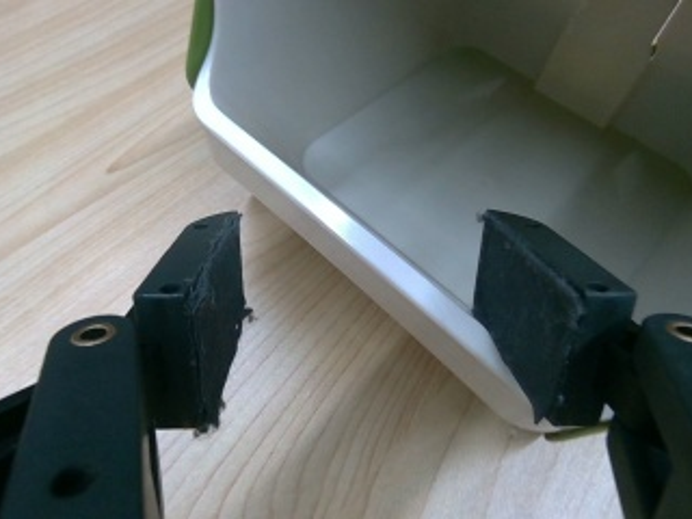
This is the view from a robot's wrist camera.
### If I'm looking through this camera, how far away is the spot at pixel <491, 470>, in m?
~0.15 meters

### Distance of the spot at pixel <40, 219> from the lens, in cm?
~18 centimeters

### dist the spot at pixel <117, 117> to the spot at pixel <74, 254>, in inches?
~3 inches

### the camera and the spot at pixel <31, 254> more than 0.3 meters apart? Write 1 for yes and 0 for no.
0

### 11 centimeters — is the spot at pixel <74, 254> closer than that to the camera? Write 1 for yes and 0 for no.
0

